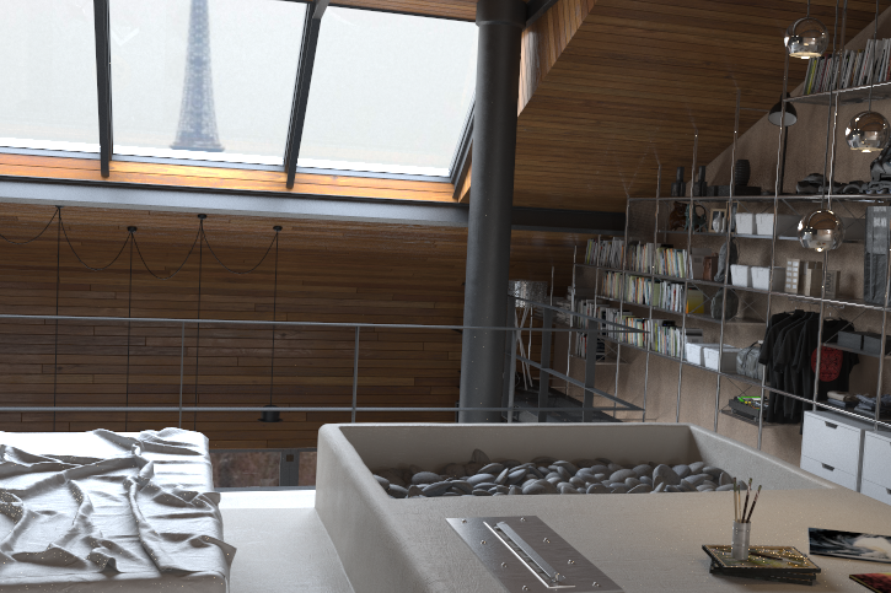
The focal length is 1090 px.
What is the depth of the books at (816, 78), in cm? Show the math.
Edges: (820, 57), (811, 94)
True span ~ 22.1 cm
Span in pixels = sqrt((820 - 811)**2 + (94 - 57)**2) = 38 px
Distance from the camera = focal length * true span / span in pixels = 1090 * 22.1 / 38 = 633.9 cm
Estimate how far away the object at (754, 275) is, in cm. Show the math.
Edges: (730, 276), (784, 279)
True span ~ 34.7 cm
Span in pixels = sqrt((784 - 730)**2 + (279 - 276)**2) = 54 px
Distance from the camera = focal length * true span / span in pixels = 1090 * 34.7 / 54 = 700.4 cm
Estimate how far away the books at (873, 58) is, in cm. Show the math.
Edges: (875, 39), (870, 84)
True span ~ 24.1 cm
Span in pixels = sqrt((875 - 870)**2 + (84 - 39)**2) = 45 px
Distance from the camera = focal length * true span / span in pixels = 1090 * 24.1 / 45 = 583.8 cm
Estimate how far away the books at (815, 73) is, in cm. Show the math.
Edges: (818, 57), (810, 94)
True span ~ 22.2 cm
Span in pixels = sqrt((818 - 810)**2 + (94 - 57)**2) = 38 px
Distance from the camera = focal length * true span / span in pixels = 1090 * 22.2 / 38 = 636.8 cm
